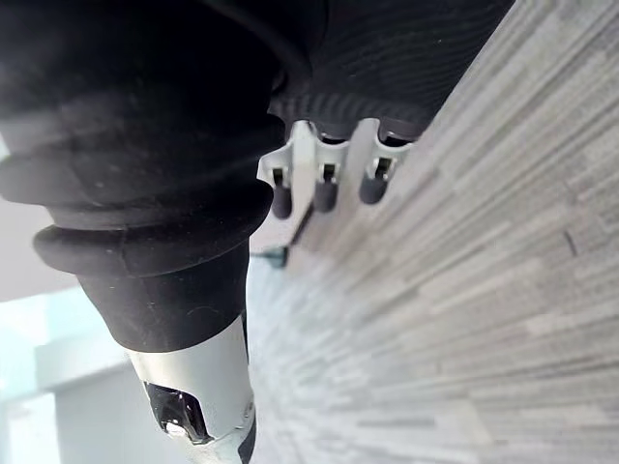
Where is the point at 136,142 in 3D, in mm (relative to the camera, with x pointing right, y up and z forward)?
(-25, 15, 42)

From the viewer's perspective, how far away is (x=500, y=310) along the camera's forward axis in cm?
56.6

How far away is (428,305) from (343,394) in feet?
2.479

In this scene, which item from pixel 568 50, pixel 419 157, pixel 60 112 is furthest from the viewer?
pixel 419 157

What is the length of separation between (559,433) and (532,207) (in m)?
0.413

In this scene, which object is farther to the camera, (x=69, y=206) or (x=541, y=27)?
(x=541, y=27)

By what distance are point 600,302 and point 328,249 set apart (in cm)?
79.1

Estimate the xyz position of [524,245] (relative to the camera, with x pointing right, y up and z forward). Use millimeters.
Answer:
(386, -4, 504)

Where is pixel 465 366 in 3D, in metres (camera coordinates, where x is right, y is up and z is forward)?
(0.374, -0.287, 0.665)

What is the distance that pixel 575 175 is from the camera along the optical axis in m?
0.420

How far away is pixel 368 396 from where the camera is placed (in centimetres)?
107.7

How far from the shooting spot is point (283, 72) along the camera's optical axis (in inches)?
2.13

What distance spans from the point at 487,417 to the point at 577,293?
1.187 feet

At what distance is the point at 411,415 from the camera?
874 millimetres

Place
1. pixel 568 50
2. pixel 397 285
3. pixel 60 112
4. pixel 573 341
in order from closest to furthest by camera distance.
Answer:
pixel 60 112 < pixel 568 50 < pixel 573 341 < pixel 397 285

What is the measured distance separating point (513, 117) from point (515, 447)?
0.649 m

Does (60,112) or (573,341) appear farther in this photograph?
(573,341)

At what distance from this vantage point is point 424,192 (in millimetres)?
669

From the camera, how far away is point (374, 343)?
0.972 meters

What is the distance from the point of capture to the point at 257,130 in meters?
0.052

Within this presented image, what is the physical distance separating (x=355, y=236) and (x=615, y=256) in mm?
613

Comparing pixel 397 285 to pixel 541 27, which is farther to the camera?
pixel 397 285

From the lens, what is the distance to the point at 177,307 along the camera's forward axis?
5.9 cm
